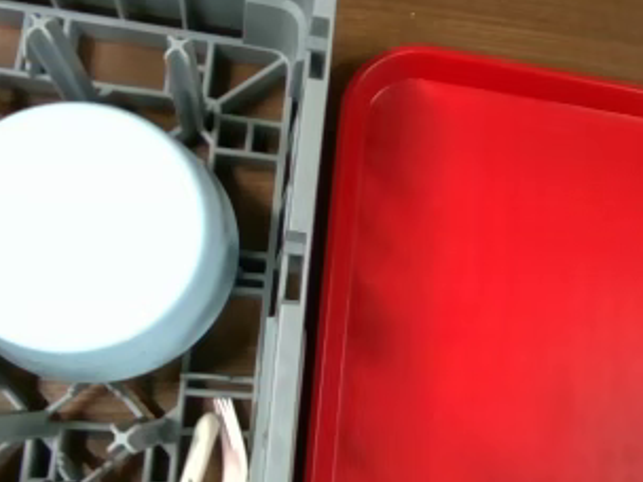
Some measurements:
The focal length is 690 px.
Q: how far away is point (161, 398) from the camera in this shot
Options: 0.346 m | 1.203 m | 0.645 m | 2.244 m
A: 0.346 m
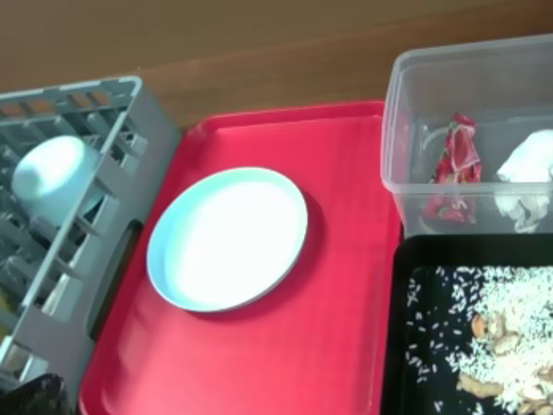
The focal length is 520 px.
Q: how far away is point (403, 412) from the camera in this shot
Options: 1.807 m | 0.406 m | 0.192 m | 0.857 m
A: 0.406 m
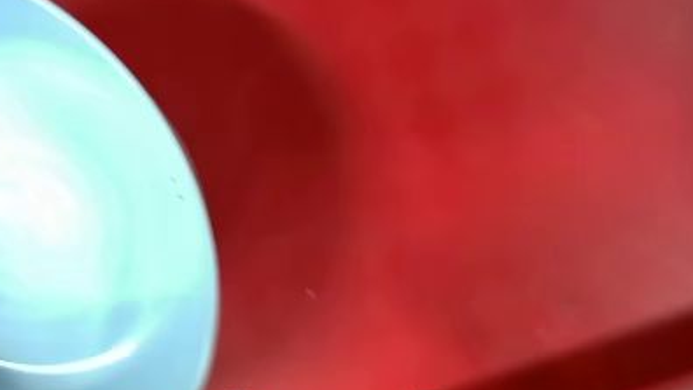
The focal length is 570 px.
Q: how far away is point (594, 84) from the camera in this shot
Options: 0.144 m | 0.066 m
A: 0.144 m
